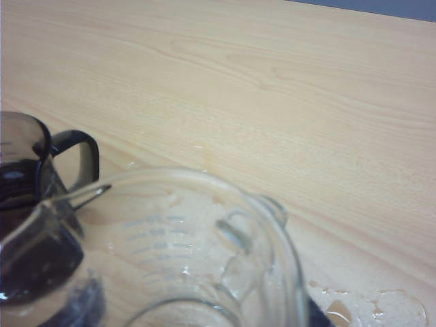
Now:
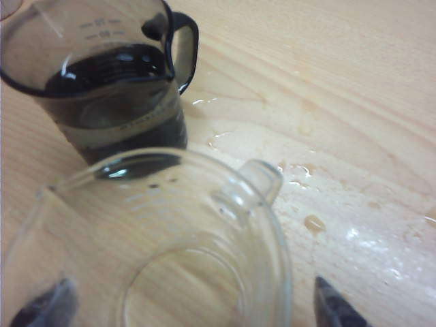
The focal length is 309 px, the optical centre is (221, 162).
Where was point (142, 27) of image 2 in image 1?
[33, 147]
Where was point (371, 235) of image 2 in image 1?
out of view
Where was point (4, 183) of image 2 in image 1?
out of view
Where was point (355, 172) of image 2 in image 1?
[257, 269]
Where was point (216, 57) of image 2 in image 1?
[130, 161]
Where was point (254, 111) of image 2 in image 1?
[162, 212]
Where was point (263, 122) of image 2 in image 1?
[171, 224]
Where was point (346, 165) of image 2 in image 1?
[249, 262]
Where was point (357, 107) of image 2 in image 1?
[260, 201]
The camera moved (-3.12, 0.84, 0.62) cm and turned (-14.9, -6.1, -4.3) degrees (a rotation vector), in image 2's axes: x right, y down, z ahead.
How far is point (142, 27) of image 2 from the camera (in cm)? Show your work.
Same point in image 1: (33, 147)
Lens distortion: small
Corrected for the turn = (33, 147) rotated by (14.9, 6.1, 4.3) degrees = (72, 54)
Disparity in x = 72 − 142 = -70 px
Pixels from centre = 72 − 221 = -149 px
Depth = (focal length × move right − pixels from centre × move ahead) ÷ disparity = (309 × (-3.12) − (-149) × 0.62) ÷ (-70) = (-964.08 − (-92.38)) ÷ (-70) = -871.7 ÷ (-70) = 12.5 cm
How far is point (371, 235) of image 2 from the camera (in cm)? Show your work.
Same point in image 1: out of view, so can't triangulate
Depth by eye ≈ 12.7 cm
